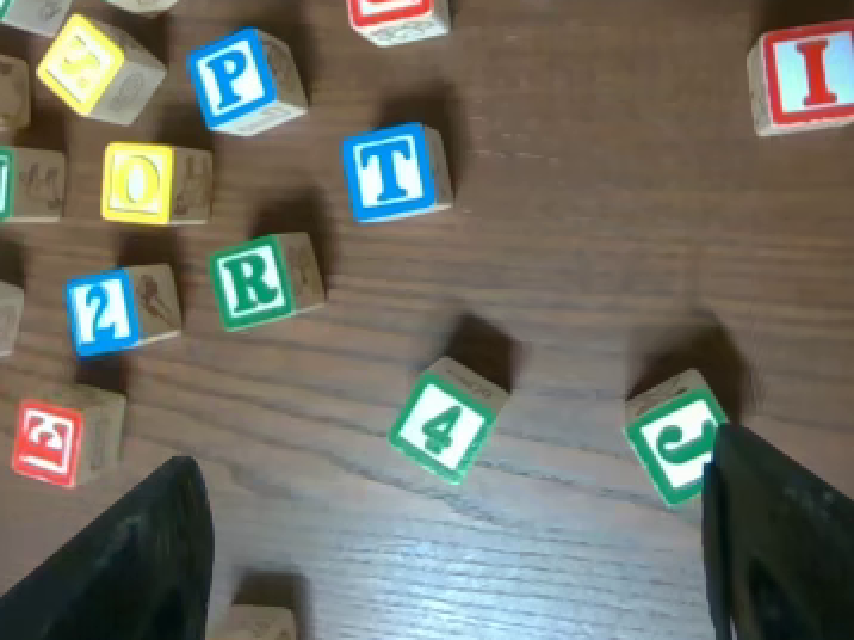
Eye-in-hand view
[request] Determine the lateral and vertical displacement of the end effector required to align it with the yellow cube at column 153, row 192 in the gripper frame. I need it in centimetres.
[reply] left 10.8 and down 3.9
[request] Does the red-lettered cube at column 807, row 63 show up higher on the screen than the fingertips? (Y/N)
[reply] Y
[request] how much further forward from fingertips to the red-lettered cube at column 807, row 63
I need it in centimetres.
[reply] 16.6
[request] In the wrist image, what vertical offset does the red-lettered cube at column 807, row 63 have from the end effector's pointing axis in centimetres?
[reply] up 1.7
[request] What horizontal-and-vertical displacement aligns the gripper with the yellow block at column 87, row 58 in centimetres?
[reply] left 13.7 and up 0.5
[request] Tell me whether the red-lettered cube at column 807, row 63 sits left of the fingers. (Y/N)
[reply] N
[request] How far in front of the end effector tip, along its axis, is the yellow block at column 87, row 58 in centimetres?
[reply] 22.5
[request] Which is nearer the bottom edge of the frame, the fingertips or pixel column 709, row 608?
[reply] pixel column 709, row 608
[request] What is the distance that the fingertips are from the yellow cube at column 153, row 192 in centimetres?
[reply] 22.9
